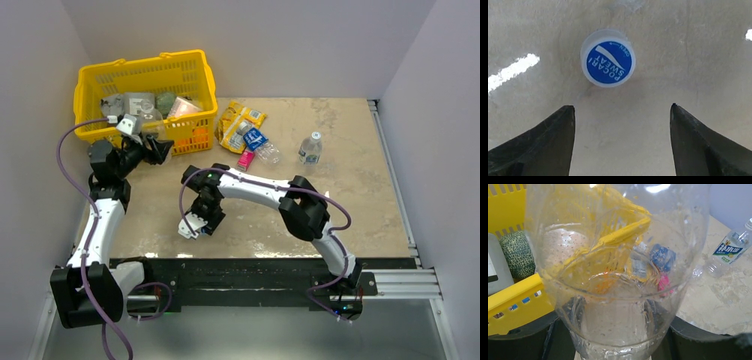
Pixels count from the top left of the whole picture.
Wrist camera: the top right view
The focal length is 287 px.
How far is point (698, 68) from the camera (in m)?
0.179
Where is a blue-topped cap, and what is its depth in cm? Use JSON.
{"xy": [607, 60], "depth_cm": 15.3}
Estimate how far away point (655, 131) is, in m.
0.194
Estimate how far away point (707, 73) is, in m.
0.182
